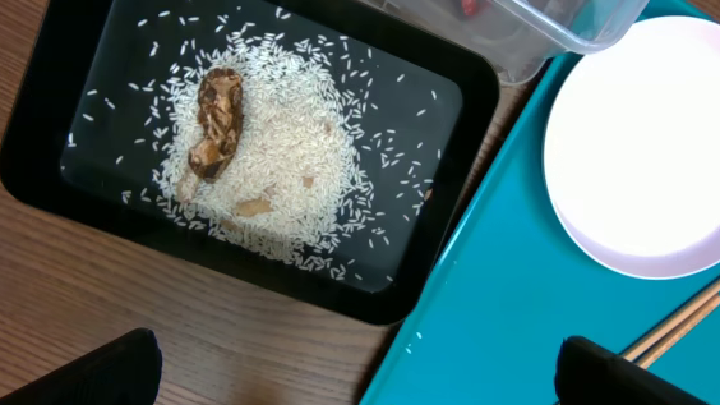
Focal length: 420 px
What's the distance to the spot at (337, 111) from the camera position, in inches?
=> about 11.5 in
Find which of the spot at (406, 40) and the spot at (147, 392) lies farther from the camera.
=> the spot at (406, 40)
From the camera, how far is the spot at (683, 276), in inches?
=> about 12.2 in
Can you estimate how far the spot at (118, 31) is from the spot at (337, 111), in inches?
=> about 6.1 in
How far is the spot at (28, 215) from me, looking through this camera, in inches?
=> about 11.2 in
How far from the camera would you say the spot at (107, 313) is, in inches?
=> about 11.7 in
